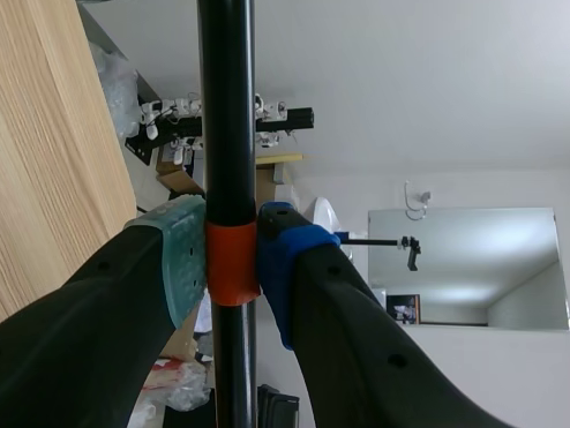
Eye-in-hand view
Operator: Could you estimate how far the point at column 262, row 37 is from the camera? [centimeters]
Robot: 154.0 cm
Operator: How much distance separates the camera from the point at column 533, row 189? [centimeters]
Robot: 225.7 cm
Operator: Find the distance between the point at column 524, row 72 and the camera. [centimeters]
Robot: 159.9 cm
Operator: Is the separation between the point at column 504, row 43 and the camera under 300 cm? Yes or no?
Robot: yes
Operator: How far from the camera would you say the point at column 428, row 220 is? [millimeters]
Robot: 2363 mm
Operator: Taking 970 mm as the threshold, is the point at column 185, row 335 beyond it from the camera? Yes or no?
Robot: yes
